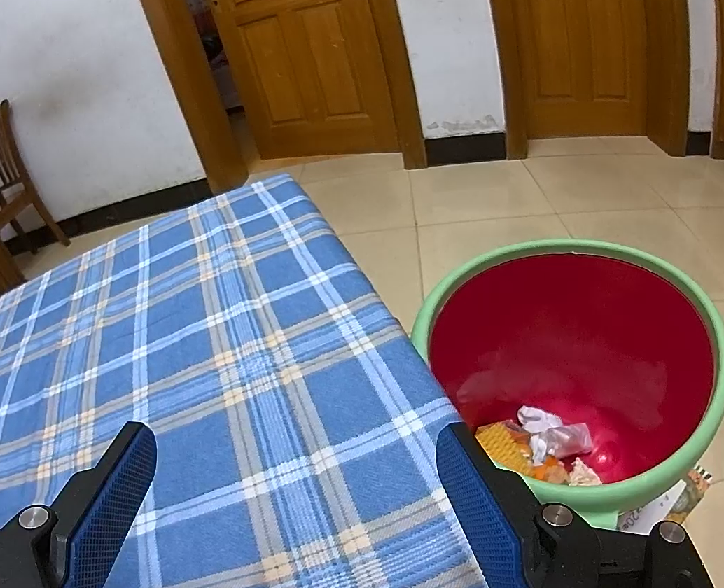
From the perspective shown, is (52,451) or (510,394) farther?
(510,394)

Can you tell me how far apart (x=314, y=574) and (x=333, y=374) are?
120 millimetres

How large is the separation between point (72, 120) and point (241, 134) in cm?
97.3

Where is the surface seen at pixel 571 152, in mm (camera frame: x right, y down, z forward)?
(951, -631, 1709)

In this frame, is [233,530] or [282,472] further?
[282,472]

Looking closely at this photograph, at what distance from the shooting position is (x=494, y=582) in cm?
7.2

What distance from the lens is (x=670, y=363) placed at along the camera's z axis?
0.310m

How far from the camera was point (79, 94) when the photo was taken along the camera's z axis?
154.6 cm

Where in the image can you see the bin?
(720, 338)

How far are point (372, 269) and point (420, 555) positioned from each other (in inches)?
44.67

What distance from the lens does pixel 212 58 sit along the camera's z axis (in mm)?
2067

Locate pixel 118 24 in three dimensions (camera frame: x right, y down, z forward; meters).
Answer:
(-0.975, -1.175, 1.359)

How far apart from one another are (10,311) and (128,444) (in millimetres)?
500

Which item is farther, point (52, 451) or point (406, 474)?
point (52, 451)

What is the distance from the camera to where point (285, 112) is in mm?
1991

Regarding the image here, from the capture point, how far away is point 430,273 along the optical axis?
122.6 cm

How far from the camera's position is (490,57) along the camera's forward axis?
1.471 metres

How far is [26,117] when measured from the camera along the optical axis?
1.570 metres
